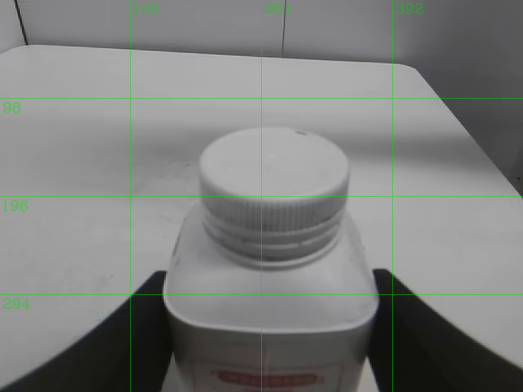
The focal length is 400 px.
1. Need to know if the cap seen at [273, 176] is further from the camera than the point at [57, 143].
Nope.
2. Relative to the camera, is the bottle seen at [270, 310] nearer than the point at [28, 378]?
Nope.
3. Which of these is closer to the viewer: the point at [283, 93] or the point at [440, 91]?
The point at [283, 93].
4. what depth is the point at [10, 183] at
Around 30.0 cm.
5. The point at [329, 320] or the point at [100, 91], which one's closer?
The point at [329, 320].
